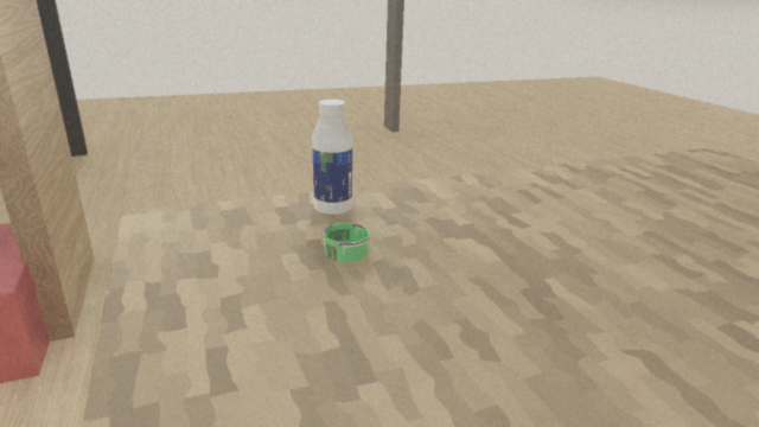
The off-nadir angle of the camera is 66 deg.
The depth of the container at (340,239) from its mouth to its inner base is 2.0 cm.
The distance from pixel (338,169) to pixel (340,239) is 9.6 cm.
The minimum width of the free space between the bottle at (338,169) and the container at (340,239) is 7.5 cm.
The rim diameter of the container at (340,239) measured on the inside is 4.5 cm.
